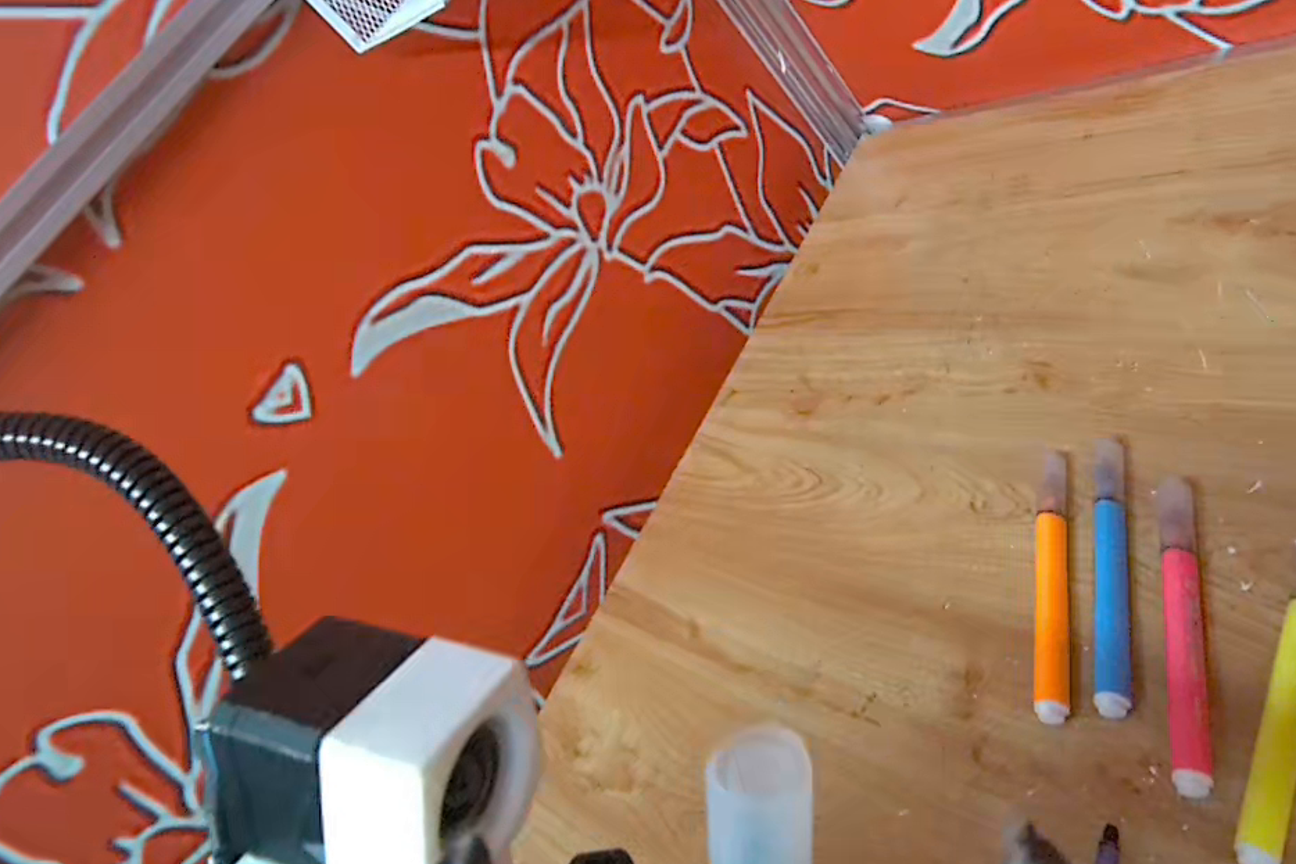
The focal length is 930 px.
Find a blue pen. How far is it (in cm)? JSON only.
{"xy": [1116, 698], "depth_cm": 40.2}
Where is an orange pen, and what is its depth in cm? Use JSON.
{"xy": [1051, 483], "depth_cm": 49.7}
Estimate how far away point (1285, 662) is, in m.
0.366
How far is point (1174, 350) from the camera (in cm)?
50.4
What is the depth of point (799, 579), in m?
0.579
